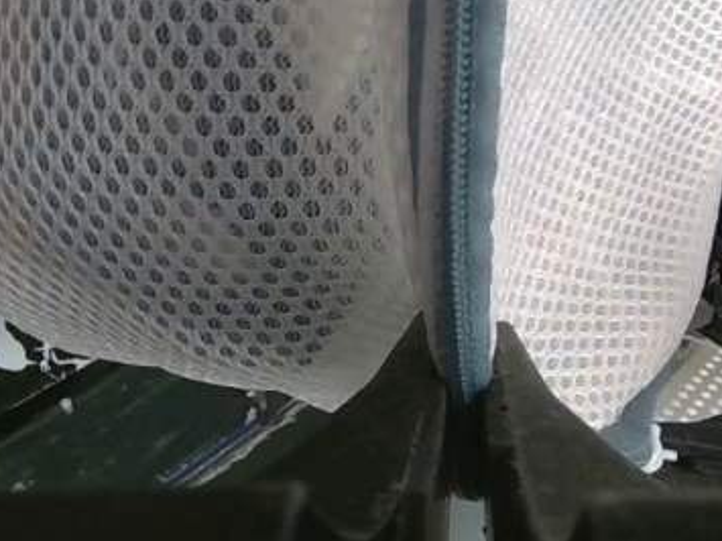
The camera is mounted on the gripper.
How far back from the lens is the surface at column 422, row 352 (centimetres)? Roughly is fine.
12 centimetres
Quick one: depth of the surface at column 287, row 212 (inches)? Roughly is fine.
6 inches
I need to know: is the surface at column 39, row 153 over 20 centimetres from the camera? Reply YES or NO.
NO
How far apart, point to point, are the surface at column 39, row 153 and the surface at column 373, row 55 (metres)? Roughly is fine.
0.07 metres
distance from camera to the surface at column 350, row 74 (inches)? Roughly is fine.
5 inches
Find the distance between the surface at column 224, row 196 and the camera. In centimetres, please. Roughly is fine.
15 centimetres
